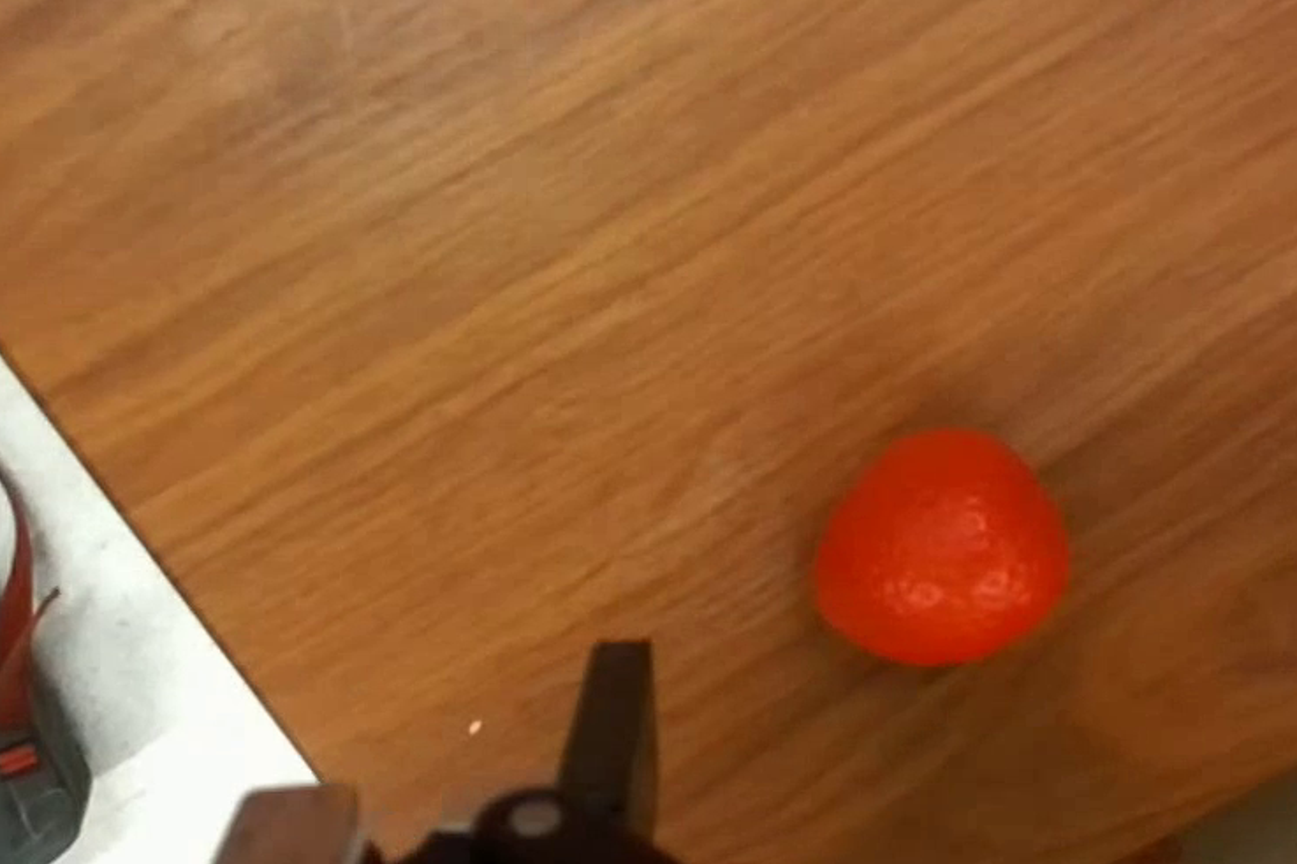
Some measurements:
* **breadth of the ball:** 42 mm
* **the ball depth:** 225 mm
